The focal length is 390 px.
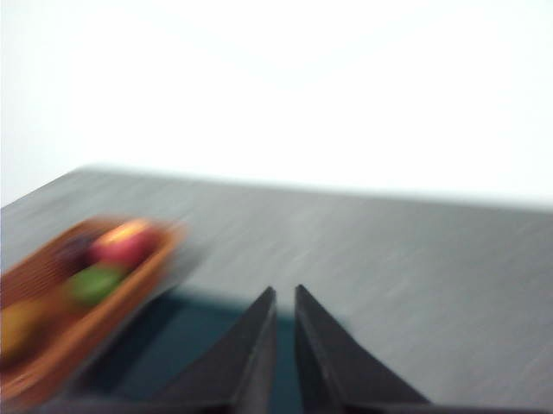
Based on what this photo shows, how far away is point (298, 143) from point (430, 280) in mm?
381

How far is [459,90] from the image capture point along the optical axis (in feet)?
2.12

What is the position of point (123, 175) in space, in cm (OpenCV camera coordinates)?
(-38.3, -7.3, 94.0)

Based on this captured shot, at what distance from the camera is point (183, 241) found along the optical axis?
670mm

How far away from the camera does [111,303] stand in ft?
1.50

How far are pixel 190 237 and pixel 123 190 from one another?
28.1 centimetres

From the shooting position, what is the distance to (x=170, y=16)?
75.7 centimetres

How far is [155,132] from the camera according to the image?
2.956ft

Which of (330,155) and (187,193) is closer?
(330,155)

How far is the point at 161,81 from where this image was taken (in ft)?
2.73

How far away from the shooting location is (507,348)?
43.4 centimetres

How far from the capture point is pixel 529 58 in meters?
0.59

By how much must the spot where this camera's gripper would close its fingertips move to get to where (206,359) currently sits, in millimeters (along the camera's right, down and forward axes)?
(-17, 2, -42)

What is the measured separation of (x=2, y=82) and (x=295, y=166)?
798 mm

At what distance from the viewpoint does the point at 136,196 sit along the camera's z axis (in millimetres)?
835

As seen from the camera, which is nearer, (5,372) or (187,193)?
(5,372)

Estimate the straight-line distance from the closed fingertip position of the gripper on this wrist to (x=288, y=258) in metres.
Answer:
0.49

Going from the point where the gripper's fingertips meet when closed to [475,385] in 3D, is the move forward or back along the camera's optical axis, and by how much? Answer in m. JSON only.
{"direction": "forward", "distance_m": 0.274}

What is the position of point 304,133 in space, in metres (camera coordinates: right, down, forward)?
(0.042, -0.145, 0.776)

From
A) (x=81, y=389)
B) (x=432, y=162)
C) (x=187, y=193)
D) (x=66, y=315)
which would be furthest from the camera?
(x=187, y=193)

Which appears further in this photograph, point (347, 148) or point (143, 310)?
point (347, 148)

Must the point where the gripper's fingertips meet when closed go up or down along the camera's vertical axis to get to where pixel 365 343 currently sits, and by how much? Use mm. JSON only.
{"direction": "down", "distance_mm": 131}

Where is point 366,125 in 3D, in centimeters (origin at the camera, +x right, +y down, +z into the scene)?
(15.5, -15.0, 72.6)

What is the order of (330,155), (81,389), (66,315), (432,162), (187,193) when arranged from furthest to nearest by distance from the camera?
(187,193) > (330,155) > (432,162) > (66,315) > (81,389)

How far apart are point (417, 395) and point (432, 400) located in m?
0.38

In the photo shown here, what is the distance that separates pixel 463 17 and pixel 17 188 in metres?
1.21

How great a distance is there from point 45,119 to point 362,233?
0.86m
